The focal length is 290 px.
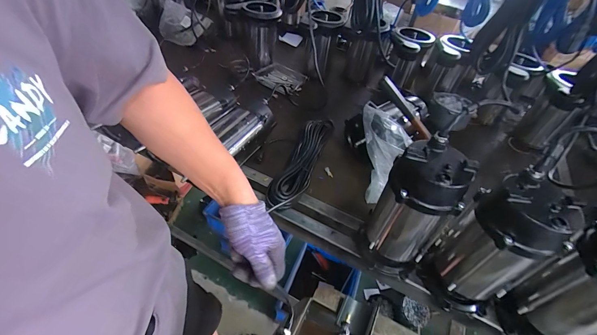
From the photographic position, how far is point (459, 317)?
595mm

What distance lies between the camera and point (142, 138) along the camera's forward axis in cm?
40.7

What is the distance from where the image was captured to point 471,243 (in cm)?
52.8

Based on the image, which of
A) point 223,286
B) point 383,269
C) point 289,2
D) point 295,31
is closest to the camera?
point 383,269

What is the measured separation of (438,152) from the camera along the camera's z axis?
485mm

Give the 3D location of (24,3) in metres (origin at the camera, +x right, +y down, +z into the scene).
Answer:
(-0.186, -0.111, 0.193)

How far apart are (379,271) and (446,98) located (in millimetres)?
739

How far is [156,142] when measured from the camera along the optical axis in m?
0.394

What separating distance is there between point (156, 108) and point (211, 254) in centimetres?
103.0

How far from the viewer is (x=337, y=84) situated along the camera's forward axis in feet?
4.035

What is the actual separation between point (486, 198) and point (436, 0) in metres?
0.781

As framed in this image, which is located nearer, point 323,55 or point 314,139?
point 314,139

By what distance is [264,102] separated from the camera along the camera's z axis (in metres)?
0.851

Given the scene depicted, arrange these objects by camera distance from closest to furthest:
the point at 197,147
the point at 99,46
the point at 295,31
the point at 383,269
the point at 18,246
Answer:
the point at 18,246 → the point at 99,46 → the point at 197,147 → the point at 383,269 → the point at 295,31

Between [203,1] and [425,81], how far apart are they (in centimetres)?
111.5

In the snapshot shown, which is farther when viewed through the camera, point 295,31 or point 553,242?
point 295,31

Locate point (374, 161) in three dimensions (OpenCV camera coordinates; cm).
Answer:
(20.0, -1.5, 74.8)

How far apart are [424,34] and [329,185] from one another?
704mm

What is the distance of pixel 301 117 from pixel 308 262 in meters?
0.774

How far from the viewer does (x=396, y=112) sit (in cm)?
85.5

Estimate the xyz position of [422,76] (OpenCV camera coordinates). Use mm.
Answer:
(557, -410, 1276)

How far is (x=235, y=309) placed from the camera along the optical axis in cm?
129.0

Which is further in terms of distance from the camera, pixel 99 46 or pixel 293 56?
pixel 293 56
